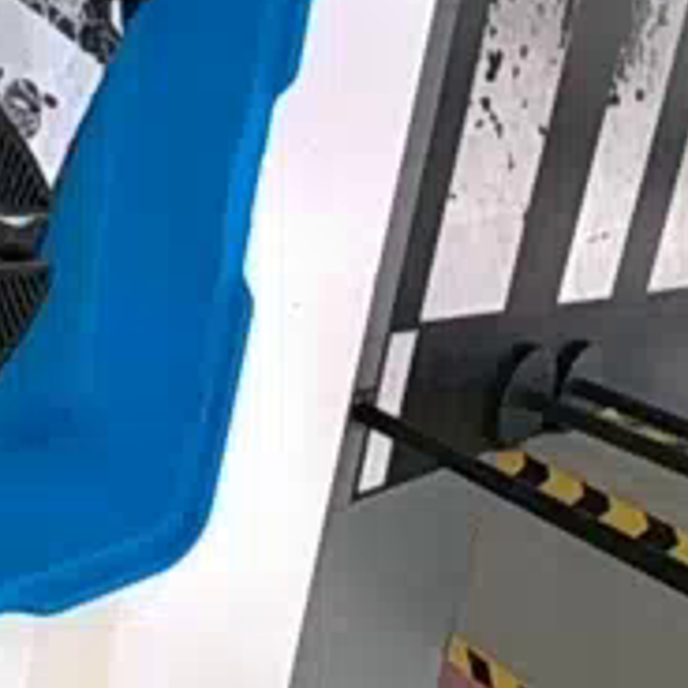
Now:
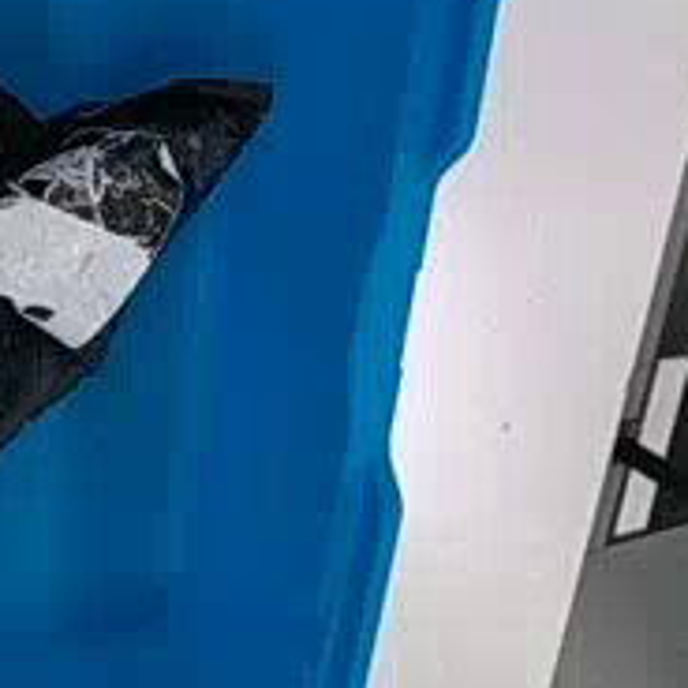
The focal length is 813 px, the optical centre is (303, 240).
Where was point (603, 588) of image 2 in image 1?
[348, 541]
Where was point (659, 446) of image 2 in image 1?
[393, 409]
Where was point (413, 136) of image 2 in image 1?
[263, 71]
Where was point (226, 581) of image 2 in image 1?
[124, 385]
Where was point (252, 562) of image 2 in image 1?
[146, 364]
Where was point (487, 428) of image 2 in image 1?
[284, 302]
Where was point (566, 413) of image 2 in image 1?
[335, 296]
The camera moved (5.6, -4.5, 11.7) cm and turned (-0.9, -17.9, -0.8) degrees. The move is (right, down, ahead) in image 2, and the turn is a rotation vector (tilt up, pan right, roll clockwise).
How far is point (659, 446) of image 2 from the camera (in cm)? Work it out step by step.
Match in image 1: (393, 409)
Lens distortion: small
With the camera's turn undone = (393, 409) rotated by (0.9, 17.9, 0.8) degrees = (665, 413)
Shift in y = 413 − 446 = -33 px
Pixels from centre = 413 − 240 = 173 px
Depth = (focal length × move down − pixels from centre × move ahead) / shift = (813 × (-4.5) − 173 × 11.7) / (-33) = (-3658.5 − 2024.1) / (-33) = -5682.6 / (-33) = 172.2 cm
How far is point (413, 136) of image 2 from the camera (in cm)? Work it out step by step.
Match in image 1: (263, 71)
Lens distortion: small
With the camera's turn undone = (263, 71) rotated by (0.9, 17.9, 0.8) degrees = (525, 53)
Shift in x = 525 − 413 = 112 px
Pixels from centre = 525 − 303 = 222 px
Depth = (focal length × move right − pixels from centre × move ahead) / shift = (813 × 5.6 − 222 × 11.7) / 112 = (4552.8 − 2597.4) / 112 = 1955.4 / 112 = 17.5 cm
